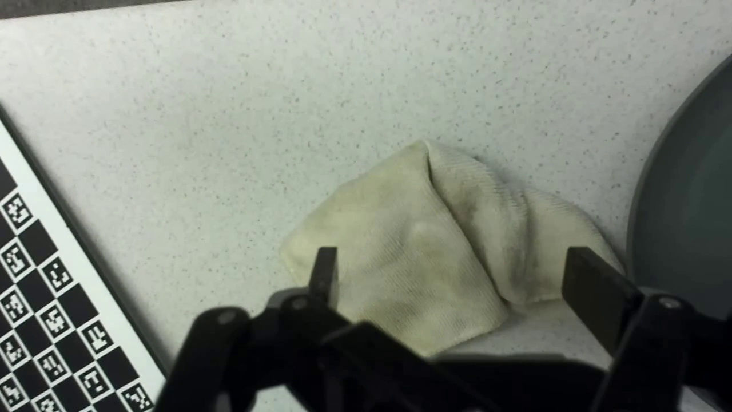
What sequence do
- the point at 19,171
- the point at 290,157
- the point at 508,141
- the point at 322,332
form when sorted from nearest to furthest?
1. the point at 322,332
2. the point at 508,141
3. the point at 290,157
4. the point at 19,171

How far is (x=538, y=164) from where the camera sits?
0.863 feet

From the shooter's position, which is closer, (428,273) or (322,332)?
(322,332)

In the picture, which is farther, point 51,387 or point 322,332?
point 51,387

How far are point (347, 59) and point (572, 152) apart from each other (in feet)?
0.499

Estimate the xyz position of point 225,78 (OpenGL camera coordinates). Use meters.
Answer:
(-0.099, 0.089, -0.292)

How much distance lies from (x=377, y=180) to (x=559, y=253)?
123 mm

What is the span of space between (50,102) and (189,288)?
0.179 metres

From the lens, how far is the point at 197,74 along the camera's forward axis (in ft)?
0.969

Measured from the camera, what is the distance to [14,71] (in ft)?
1.071

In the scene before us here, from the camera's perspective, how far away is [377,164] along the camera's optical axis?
285mm

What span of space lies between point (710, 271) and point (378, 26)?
0.812ft

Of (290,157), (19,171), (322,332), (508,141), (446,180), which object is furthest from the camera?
(19,171)

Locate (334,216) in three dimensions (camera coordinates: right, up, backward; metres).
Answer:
(-0.022, -0.006, -0.276)

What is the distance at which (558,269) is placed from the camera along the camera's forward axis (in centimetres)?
26.4

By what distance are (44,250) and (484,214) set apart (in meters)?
0.349

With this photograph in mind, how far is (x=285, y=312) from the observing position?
112 mm

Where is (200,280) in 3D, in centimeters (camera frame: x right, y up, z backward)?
(-13.4, -5.9, -33.6)

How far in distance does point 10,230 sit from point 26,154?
0.219 feet

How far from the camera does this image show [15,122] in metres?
0.337

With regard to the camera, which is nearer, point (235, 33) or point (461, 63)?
point (461, 63)

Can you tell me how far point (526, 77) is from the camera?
25.2 centimetres

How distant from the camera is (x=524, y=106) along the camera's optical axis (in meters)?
0.256
